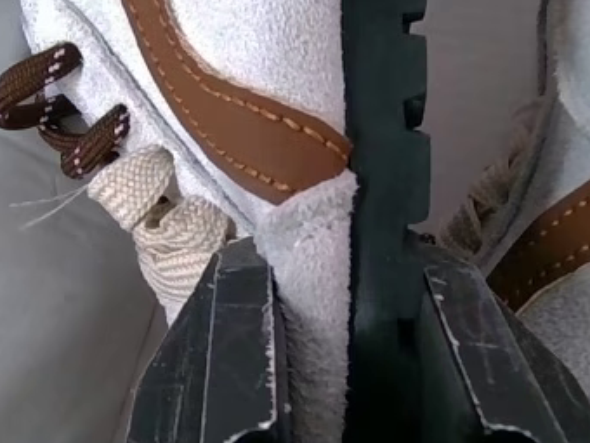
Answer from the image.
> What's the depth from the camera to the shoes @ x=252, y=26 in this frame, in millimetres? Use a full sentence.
Looking through the camera, the shoes @ x=252, y=26 is about 89 mm away.
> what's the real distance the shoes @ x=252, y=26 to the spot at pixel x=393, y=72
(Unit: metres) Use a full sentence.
The distance separating the shoes @ x=252, y=26 and the spot at pixel x=393, y=72 is roughly 0.019 m.
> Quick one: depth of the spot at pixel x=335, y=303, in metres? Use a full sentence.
Along the camera's viewing axis, the spot at pixel x=335, y=303 is 0.081 m out.
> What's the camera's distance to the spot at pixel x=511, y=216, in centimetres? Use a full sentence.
The spot at pixel x=511, y=216 is at a depth of 12.3 cm.
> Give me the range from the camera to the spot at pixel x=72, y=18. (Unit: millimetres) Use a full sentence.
The z-distance from the camera to the spot at pixel x=72, y=18 is 105 mm.
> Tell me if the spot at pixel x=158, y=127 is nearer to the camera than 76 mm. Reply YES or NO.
NO
